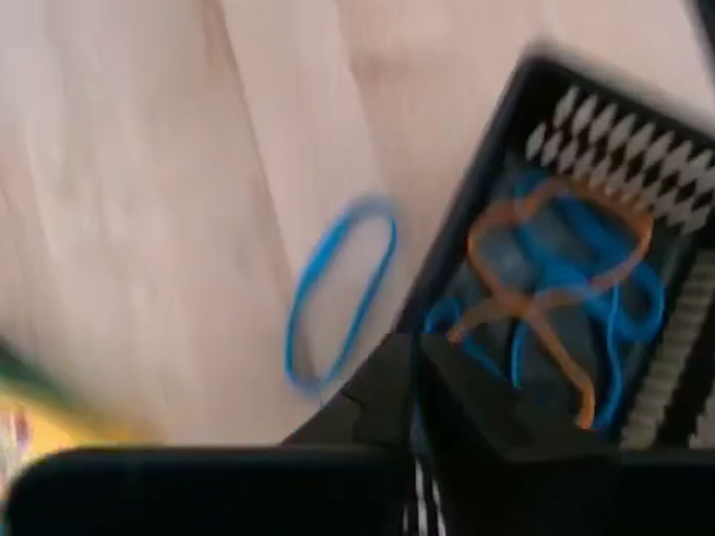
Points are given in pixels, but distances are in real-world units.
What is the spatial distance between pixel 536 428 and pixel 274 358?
14.4 cm

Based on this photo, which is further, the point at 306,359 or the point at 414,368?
the point at 306,359

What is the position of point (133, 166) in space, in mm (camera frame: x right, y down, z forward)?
(-92, -42, 201)

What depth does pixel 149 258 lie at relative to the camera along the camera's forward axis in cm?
19.8

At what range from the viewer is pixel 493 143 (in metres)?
0.150

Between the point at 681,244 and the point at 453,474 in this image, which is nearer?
the point at 453,474

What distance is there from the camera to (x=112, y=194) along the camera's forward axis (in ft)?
0.657

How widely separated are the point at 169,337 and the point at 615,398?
0.180 metres

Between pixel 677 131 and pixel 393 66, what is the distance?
0.111 m

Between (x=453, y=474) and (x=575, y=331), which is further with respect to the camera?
(x=575, y=331)

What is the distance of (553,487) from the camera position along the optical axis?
0.044m

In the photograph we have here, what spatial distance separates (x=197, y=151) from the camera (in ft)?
0.661

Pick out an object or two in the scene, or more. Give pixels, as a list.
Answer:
- blue band (337, 292)

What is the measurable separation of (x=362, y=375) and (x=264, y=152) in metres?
0.142

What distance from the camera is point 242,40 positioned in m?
0.205

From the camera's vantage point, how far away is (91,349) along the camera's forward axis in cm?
19.5

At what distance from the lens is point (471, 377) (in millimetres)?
80

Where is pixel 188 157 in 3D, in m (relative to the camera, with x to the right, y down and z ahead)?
(-0.070, -0.046, 0.201)
